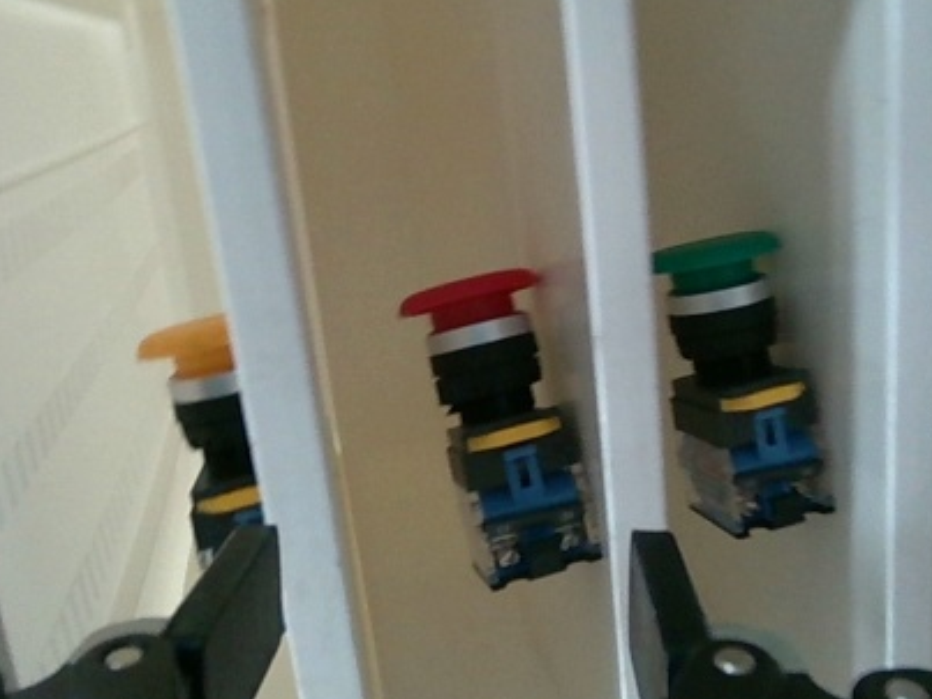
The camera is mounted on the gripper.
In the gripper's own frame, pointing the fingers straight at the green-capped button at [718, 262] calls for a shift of 0.067 m right and 0.055 m up.
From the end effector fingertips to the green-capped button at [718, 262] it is 0.121 m.
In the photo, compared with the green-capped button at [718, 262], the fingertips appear lower.
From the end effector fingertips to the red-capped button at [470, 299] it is 0.088 m.
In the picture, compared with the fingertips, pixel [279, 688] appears lower.
